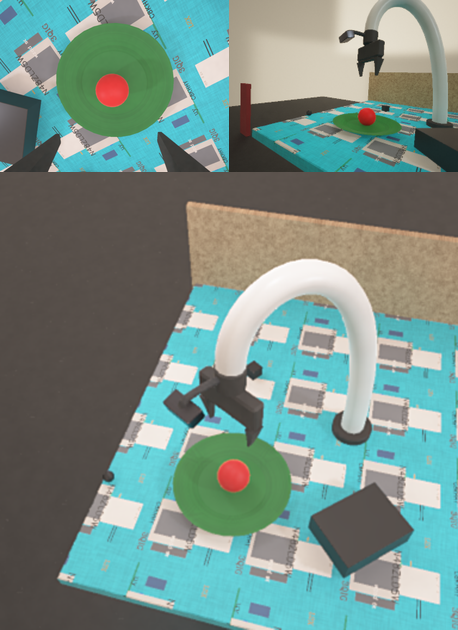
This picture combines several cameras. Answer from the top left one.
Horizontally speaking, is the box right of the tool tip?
No.
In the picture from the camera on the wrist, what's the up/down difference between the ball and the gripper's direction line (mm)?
4 mm up.
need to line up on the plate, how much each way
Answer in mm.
20 mm right, 48 mm up.
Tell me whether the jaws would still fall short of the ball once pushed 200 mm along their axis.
No.
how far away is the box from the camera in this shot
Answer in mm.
304 mm.
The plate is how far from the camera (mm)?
302 mm.
